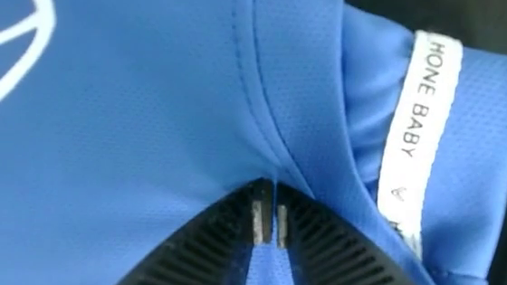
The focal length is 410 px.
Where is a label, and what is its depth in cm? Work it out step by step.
Pixel: (412, 144)
Edges: (397, 229), (437, 34)
Apparent size = √((437 - 397)² + (229 - 34)²) = 199 px
Physical size ≈ 5.6 cm
Depth = focal length × physical size / apparent size = 410 × 5.6 / 199 = 11.5 cm
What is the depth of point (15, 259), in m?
0.129
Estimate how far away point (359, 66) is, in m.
0.110
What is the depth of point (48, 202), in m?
0.126
